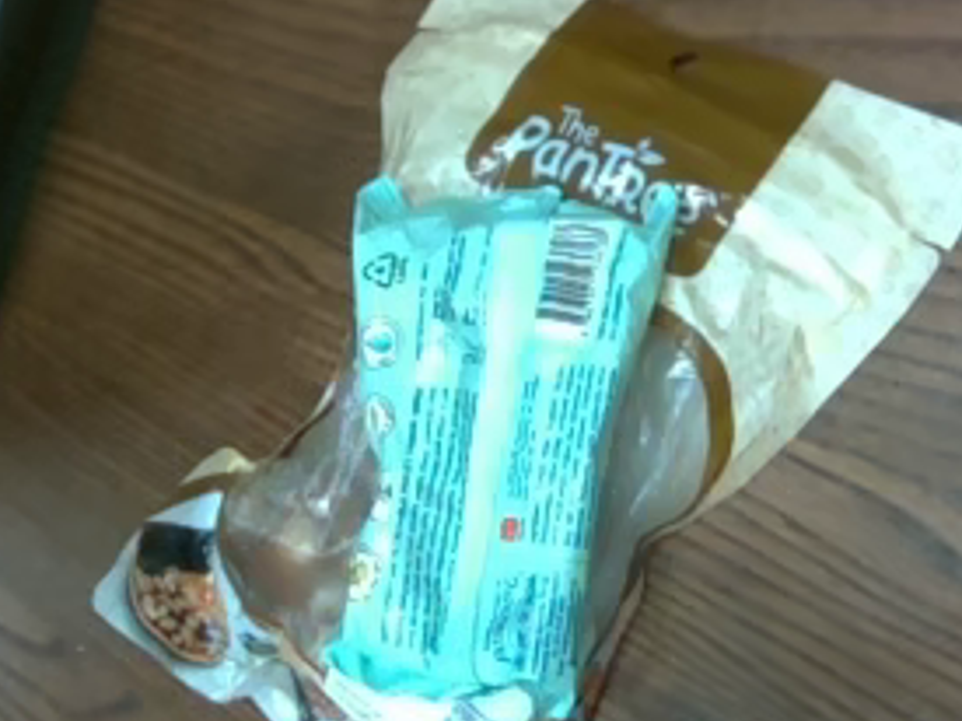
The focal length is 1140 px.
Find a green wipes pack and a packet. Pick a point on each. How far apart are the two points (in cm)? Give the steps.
Green wipes pack: pixel (508, 278), depth ≈ 26.1 cm
Packet: pixel (547, 96), depth ≈ 28.7 cm
Difference across the image ≈ 5.1 cm
Depth difference = 28.7 - 26.1 = 2.6 cm
Total distance = √(difference across the image² + depth difference²) = √(5.1² + 2.6²) = 5.7 cm
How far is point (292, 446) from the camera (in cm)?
32.3
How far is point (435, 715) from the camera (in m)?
0.281
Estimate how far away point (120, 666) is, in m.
0.382
